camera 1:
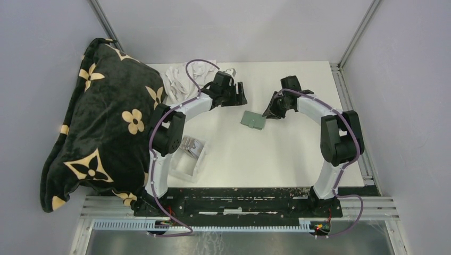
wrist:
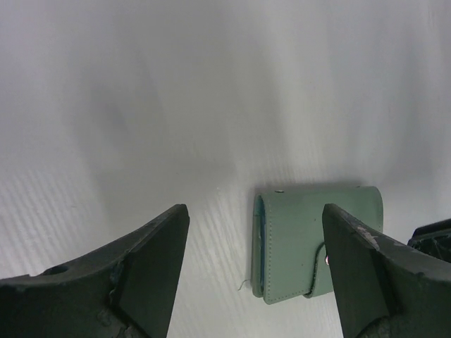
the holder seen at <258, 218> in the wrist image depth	20.5 cm
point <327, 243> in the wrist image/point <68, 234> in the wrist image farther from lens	Point <68, 234> in the wrist image
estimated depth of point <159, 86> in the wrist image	17.7 cm
